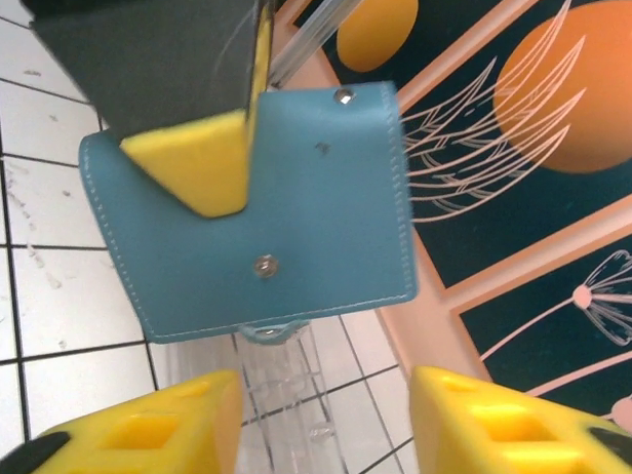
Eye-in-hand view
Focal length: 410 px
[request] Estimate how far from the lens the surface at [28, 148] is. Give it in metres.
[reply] 0.400 m
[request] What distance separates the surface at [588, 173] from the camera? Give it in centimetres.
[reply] 53.9 cm
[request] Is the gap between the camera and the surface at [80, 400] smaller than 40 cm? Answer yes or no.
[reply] yes
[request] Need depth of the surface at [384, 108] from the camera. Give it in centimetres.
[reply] 12.3 cm
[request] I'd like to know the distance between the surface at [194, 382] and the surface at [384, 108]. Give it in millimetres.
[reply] 92 mm
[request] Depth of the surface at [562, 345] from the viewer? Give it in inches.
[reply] 21.5 in
